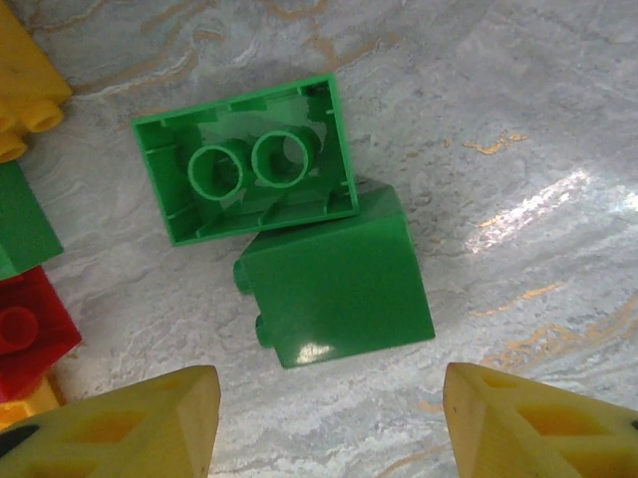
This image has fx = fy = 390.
Q1. Hey, is the green lego at (335, 286) within 40 millimeters of your fingertips right now? (yes/no)
A1. yes

Q2. How far would the fingers have to move in a straight line to touch the green brick at (30, 243)?
A2. That's about 99 millimeters.

